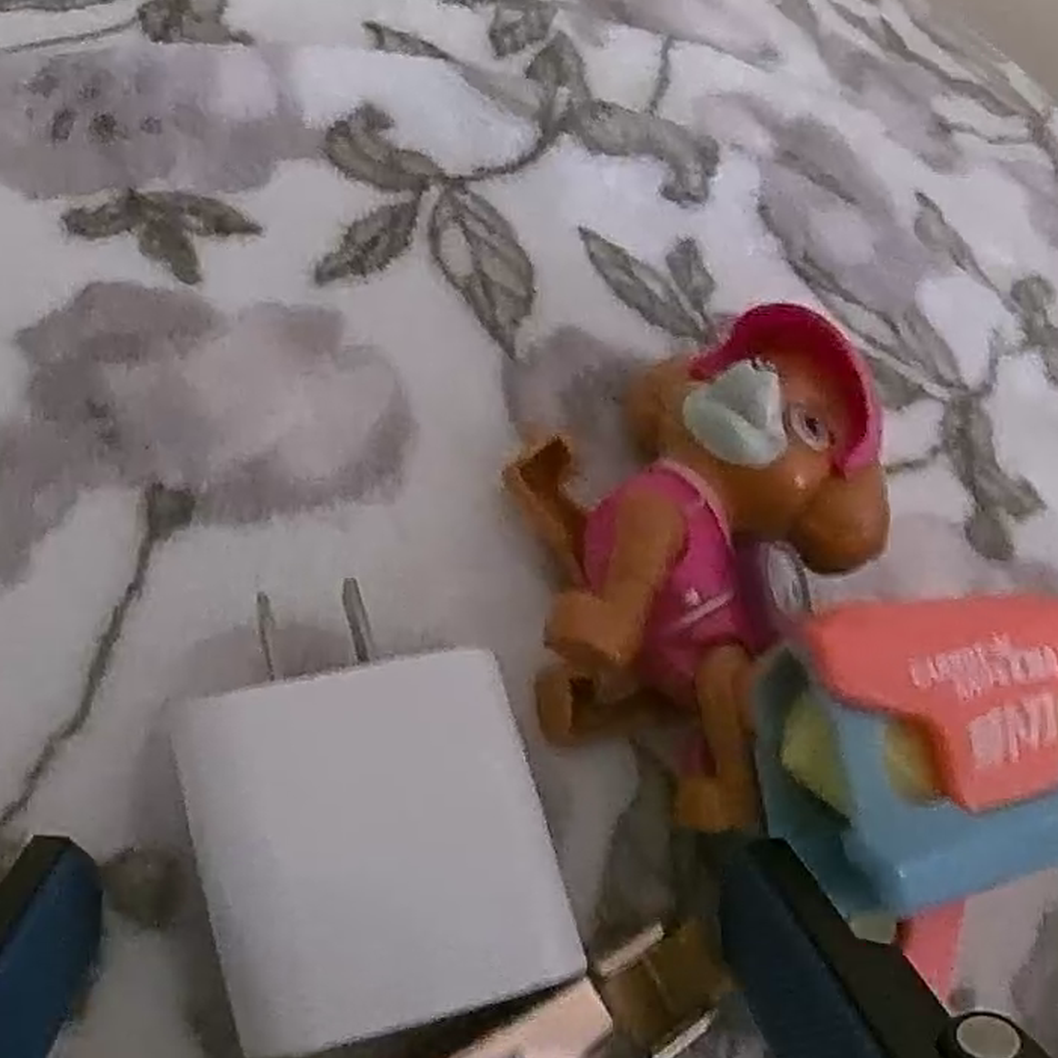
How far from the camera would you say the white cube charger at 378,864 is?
Its depth is about 0.100 meters.
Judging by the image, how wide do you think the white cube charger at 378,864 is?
Around 0.040 meters, I'd say.
